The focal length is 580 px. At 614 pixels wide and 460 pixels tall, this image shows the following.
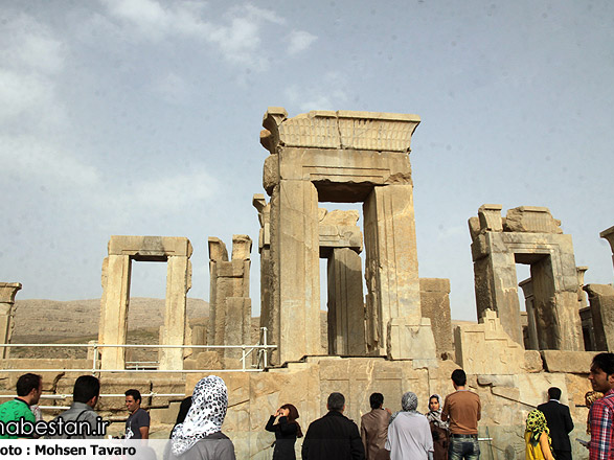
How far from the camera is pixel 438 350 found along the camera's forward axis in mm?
15766

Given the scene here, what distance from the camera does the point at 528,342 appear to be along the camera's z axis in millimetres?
21411

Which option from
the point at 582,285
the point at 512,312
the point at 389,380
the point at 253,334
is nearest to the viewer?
the point at 389,380

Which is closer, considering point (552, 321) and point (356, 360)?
point (356, 360)

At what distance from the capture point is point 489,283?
15905mm

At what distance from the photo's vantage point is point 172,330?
14620mm

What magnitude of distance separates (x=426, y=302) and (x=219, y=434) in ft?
44.7

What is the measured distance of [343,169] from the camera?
939cm

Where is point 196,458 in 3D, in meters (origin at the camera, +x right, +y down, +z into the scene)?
(-0.57, 1.17, 2.97)

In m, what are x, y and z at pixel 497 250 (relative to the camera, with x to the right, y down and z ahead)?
(5.25, 0.56, 15.81)

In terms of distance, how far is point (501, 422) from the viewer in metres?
8.21

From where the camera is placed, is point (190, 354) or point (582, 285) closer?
point (190, 354)

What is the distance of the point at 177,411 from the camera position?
25.0ft

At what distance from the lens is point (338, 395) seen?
4777 mm

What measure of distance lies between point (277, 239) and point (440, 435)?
4.13 meters

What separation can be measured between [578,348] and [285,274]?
10.5 meters

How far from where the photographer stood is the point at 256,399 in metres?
7.42

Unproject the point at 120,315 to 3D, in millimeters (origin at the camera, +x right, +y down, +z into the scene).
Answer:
(-4606, 2109, 14406)

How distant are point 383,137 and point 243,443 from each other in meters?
5.25

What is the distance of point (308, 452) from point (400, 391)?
373 centimetres

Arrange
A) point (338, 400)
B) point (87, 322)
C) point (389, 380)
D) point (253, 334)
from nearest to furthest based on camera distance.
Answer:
point (338, 400) < point (389, 380) < point (253, 334) < point (87, 322)

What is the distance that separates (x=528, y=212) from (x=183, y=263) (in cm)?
979

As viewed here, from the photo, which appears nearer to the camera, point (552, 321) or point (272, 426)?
point (272, 426)
